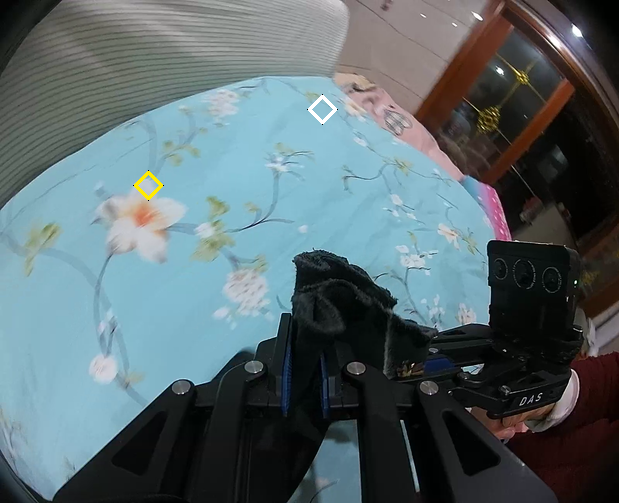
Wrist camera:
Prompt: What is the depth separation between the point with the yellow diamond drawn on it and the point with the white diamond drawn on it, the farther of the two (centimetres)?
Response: Along the viewing axis, the point with the white diamond drawn on it lies beyond the point with the yellow diamond drawn on it by 23.0 centimetres.

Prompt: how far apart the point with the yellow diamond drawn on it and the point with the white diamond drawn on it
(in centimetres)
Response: Measured point to point, the point with the yellow diamond drawn on it and the point with the white diamond drawn on it are 41.3 centimetres apart.

